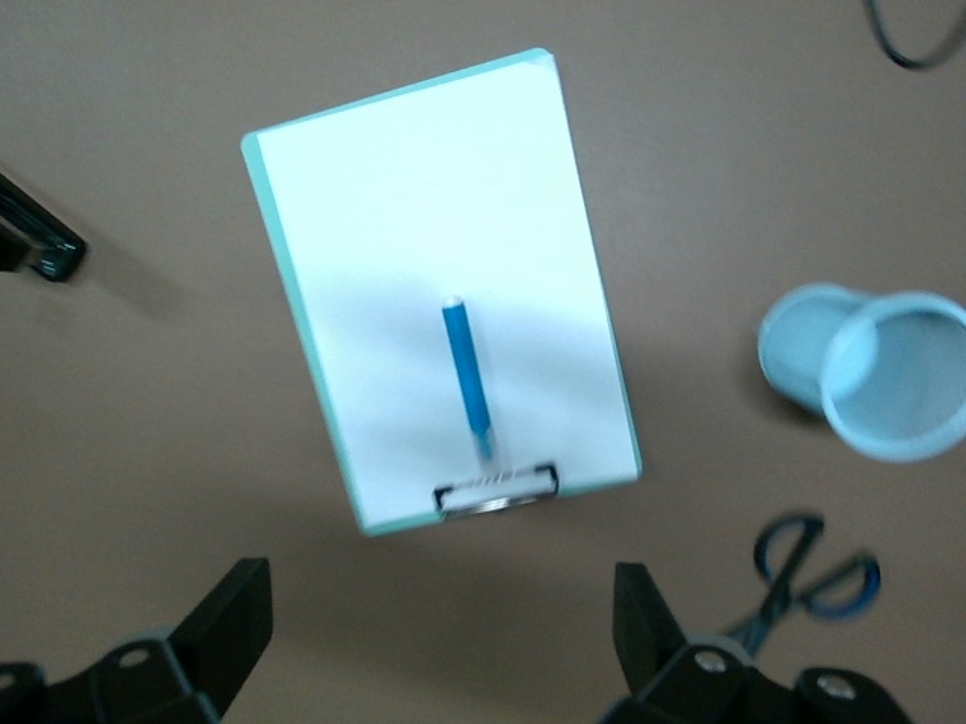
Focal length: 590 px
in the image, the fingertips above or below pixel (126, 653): Above.
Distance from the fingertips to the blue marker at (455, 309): 10.4 in.
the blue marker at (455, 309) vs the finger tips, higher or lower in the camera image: Higher.
